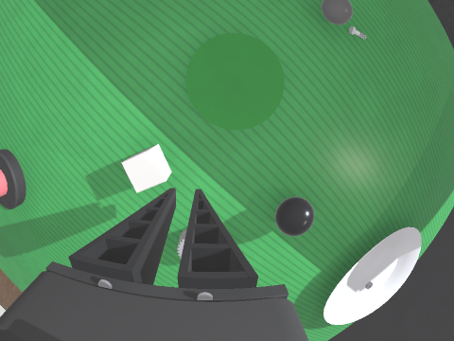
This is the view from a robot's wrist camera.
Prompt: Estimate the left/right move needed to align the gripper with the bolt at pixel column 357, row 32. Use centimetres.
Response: Right: 19.1 centimetres

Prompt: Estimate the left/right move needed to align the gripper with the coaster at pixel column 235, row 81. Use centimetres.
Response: Right: 4.3 centimetres

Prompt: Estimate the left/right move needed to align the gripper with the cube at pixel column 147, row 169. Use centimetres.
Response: Left: 3.6 centimetres

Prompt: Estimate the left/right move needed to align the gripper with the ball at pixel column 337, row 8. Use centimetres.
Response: Right: 14.7 centimetres

